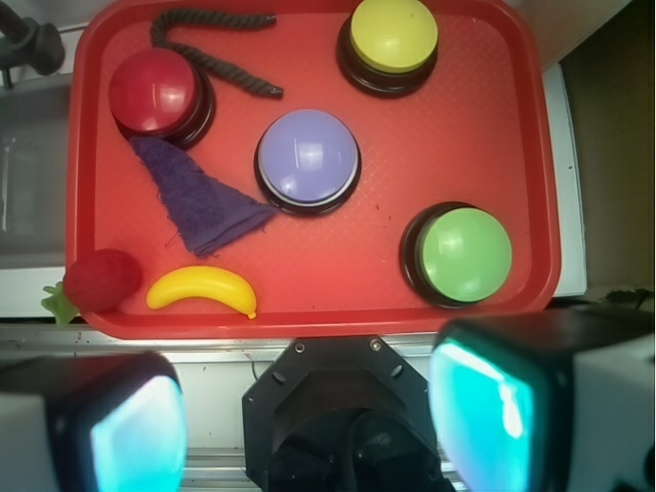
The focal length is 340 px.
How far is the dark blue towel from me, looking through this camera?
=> 267 mm
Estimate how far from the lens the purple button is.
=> 250 mm
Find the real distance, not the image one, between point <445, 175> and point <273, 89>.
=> 164 mm
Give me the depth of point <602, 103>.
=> 269 mm
